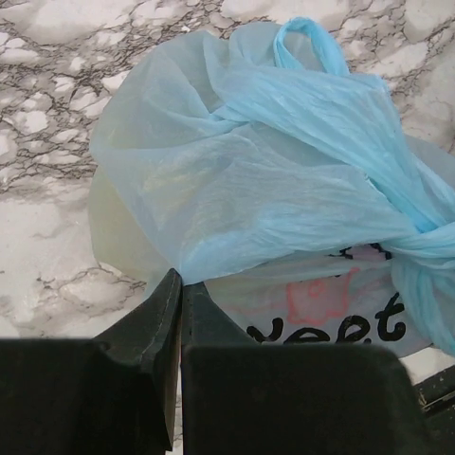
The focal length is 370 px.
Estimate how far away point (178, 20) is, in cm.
36.7
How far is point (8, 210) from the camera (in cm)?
32.7
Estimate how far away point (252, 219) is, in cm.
12.6
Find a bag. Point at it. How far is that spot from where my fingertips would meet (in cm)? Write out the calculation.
Where the fingertips would meet: at (183, 279), depth ≈ 14.9 cm
Bag: at (250, 158), depth ≈ 13.8 cm
Ahead = object depth - fingertip depth = 13.8 - 14.9 = -1.1 cm
Right of the fingertips ≈ 2.5 cm
Down from the fingertips ≈ -4.6 cm
Straight-line distance = √(ahead² + right² + down²) = √((-1.1)² + 2.5² + (-4.6)²) = 5.3 cm
